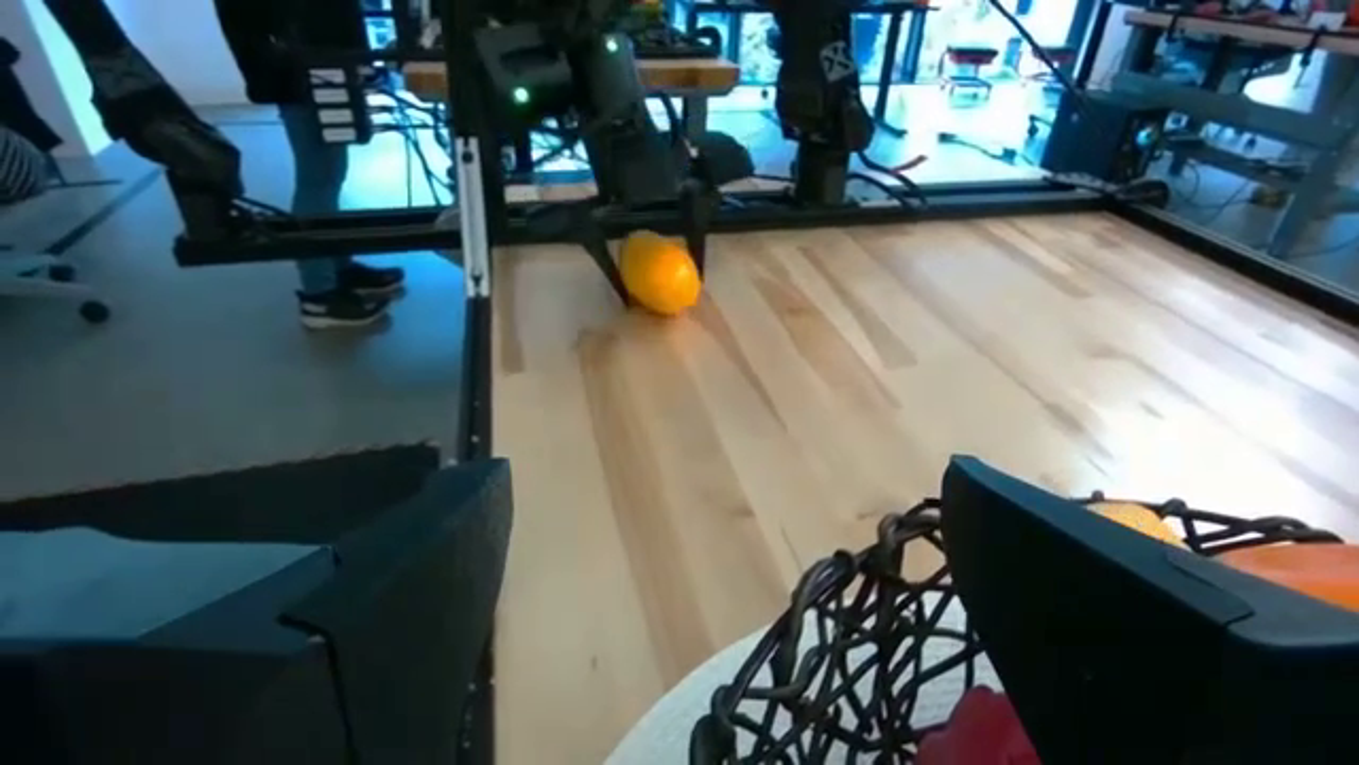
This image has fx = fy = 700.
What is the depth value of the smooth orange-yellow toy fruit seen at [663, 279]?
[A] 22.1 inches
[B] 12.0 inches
[A] 22.1 inches
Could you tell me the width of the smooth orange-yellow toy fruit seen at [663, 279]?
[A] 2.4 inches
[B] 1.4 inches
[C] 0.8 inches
[A] 2.4 inches
